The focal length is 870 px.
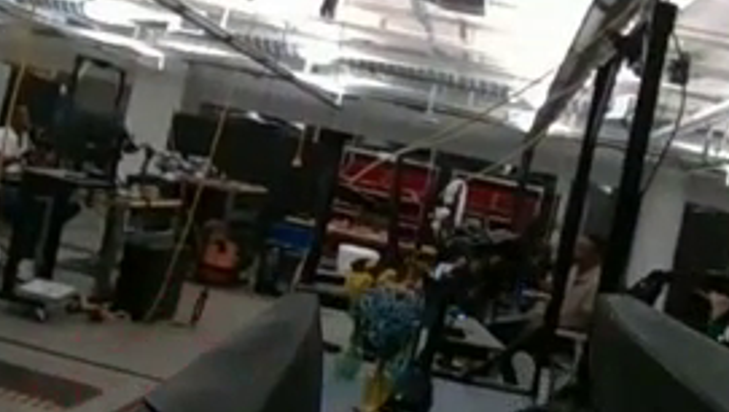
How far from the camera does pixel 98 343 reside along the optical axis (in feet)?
17.316

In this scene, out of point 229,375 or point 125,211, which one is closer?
point 229,375

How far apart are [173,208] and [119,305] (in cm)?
73.3

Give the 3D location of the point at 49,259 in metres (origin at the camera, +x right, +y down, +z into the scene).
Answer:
(-2.060, 0.351, 5.765)

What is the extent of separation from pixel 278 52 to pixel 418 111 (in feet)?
3.327

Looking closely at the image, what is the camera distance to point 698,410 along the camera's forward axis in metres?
0.075

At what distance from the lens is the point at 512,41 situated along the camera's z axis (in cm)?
571.6

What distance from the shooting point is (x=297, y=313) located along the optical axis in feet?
0.314

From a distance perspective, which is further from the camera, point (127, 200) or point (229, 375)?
point (127, 200)

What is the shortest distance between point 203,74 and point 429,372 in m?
4.263

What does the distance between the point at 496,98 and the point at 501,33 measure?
1.412 feet

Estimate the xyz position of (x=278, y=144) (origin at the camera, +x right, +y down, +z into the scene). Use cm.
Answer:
(-58.0, -42.1, 592.5)

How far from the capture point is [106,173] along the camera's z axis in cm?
573.9

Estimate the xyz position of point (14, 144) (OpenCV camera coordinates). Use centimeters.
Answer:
(-223.4, -39.7, 561.0)

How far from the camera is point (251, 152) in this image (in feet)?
19.374

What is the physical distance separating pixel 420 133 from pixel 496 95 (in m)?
0.565

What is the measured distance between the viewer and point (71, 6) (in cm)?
566.3

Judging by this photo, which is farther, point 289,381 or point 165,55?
point 165,55

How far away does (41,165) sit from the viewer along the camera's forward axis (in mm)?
5632

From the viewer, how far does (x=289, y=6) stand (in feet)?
18.821

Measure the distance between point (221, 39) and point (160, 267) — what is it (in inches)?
62.23
